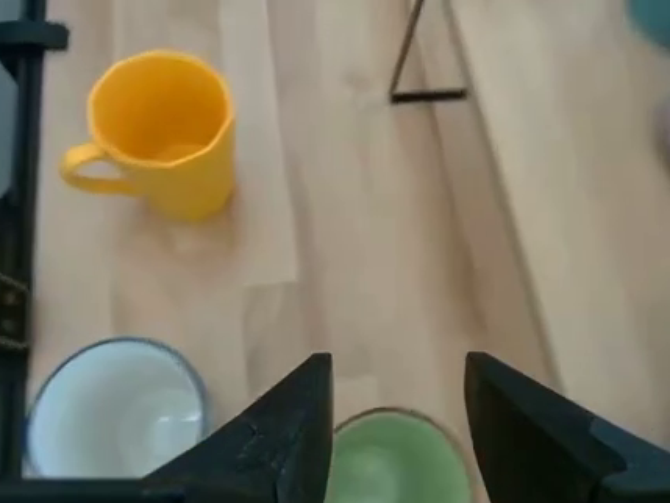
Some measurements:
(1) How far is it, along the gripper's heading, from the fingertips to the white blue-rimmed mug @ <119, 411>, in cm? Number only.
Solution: 18.3
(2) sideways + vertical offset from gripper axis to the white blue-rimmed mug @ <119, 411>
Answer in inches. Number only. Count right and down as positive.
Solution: (-6.5, 5.3)
